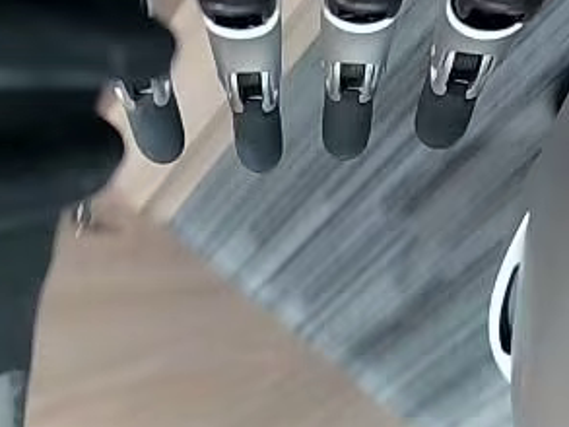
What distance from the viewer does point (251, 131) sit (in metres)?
0.177

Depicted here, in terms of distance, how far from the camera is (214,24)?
13.1 cm

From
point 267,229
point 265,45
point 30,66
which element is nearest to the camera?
point 30,66

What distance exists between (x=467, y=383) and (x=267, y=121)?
53.3cm

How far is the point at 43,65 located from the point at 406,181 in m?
0.617

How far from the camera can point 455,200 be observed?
633mm

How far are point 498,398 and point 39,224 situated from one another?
63.3 centimetres

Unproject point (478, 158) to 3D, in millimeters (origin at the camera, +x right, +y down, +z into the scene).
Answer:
(185, -51, 623)

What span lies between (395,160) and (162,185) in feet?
0.875

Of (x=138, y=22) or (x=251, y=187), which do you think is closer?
(x=138, y=22)

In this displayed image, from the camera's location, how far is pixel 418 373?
25.60 inches

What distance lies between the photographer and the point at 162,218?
2.507 ft

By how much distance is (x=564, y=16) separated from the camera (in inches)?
23.31

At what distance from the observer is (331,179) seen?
689 millimetres

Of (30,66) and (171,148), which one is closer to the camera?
(30,66)

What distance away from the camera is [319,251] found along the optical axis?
27.39 inches

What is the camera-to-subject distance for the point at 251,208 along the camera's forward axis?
731mm

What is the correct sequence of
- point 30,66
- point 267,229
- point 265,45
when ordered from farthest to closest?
point 267,229
point 265,45
point 30,66

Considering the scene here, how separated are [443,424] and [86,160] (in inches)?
25.51

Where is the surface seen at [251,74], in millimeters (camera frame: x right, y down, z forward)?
(-9, -34, 157)

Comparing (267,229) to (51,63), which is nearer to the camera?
(51,63)

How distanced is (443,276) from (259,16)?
0.542 metres

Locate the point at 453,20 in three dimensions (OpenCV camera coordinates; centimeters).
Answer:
(3.6, -4.1, 14.2)
